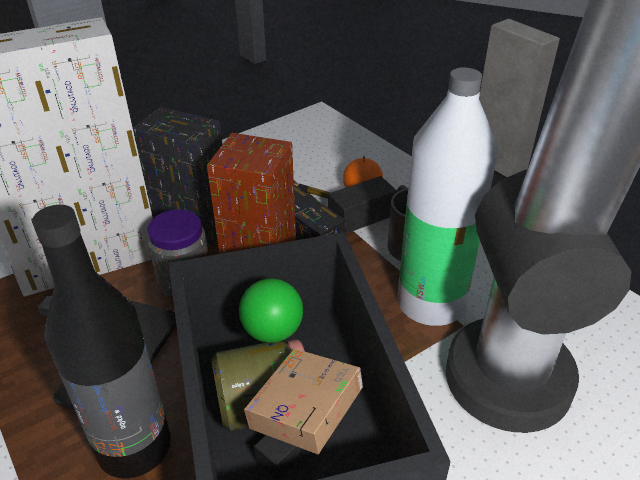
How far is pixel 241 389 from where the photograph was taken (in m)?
0.625

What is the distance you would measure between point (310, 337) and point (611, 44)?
0.465 m

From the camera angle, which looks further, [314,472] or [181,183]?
[181,183]

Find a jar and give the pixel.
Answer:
(174, 243)

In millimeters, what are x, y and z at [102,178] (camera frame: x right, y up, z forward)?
(-263, 74, 774)

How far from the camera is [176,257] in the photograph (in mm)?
766

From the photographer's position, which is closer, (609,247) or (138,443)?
(609,247)

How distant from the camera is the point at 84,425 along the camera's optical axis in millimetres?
588

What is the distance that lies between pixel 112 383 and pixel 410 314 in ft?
1.253

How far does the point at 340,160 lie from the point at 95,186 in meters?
0.429

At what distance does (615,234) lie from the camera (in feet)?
6.092

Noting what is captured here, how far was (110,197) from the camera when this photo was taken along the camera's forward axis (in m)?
0.794

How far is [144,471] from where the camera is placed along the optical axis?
635 mm

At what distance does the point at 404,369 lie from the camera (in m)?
0.585

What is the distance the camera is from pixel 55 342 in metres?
0.515

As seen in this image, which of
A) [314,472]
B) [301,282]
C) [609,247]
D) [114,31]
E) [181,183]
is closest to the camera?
[609,247]

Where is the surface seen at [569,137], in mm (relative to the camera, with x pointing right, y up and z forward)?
(191, 79, 490)

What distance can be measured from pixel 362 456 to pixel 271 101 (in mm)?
1993
